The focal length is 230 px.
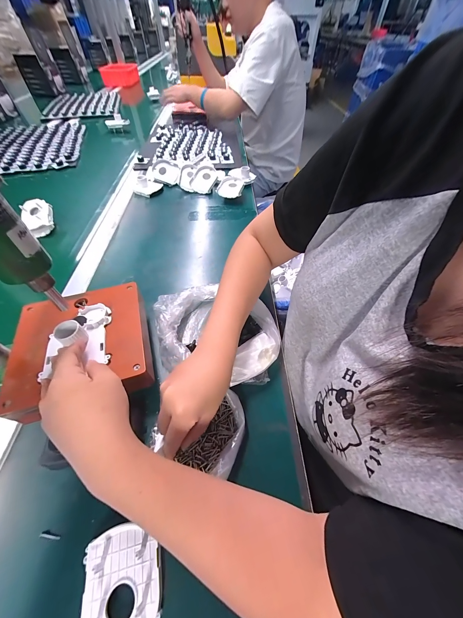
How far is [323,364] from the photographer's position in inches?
11.07

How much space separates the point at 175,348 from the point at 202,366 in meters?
0.093

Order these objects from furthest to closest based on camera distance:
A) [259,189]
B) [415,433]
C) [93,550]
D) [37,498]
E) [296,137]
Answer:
[259,189]
[296,137]
[37,498]
[93,550]
[415,433]

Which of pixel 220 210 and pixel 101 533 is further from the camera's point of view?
pixel 220 210

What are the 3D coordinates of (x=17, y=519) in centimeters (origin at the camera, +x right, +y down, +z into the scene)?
(-22.0, 21.7, 23.4)

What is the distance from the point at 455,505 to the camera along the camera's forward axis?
0.127m

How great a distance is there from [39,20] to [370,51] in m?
2.399

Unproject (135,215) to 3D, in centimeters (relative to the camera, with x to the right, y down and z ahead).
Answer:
(-24.2, -23.7, 57.4)

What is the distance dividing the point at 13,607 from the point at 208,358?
0.271 m

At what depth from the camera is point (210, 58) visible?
3.435 ft

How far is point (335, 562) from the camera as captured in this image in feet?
0.551

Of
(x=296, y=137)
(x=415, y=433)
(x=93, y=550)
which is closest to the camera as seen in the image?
(x=415, y=433)

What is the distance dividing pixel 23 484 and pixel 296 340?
36.3cm

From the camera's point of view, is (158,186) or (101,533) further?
(158,186)

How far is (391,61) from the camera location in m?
1.651

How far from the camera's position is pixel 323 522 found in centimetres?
19.5

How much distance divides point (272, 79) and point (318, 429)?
1.116 metres

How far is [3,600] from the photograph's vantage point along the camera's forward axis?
20.1cm

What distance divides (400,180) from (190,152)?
80.2cm

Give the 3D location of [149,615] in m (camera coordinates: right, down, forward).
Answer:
(-0.069, 0.260, 0.193)

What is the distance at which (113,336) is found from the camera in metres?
0.291

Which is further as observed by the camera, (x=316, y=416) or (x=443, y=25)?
(x=443, y=25)

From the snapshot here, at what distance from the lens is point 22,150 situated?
2.551 ft
